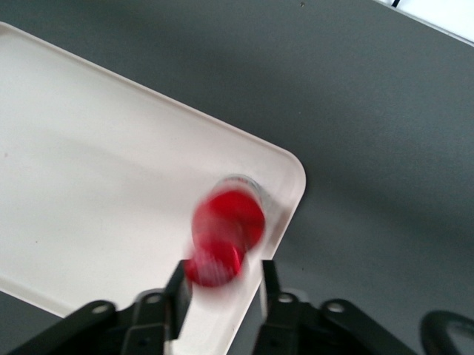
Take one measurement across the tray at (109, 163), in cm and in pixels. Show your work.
Physical size ≈ 27.6 cm
Edges: (57, 315), (158, 93)
Size in pixels = √((158 - 57)² + (315 - 93)²) = 244 px
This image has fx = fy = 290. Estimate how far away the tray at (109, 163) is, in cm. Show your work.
Distance from the camera = focal length × physical size / size in pixels = 290 × 27.6 / 244 = 32.8 cm
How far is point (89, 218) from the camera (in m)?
0.313
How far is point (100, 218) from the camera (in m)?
0.313
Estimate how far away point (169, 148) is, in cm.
30.5
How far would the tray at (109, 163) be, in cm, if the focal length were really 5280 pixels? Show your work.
Distance from the camera = focal length × physical size / size in pixels = 5280 × 27.6 / 244 = 597.2 cm
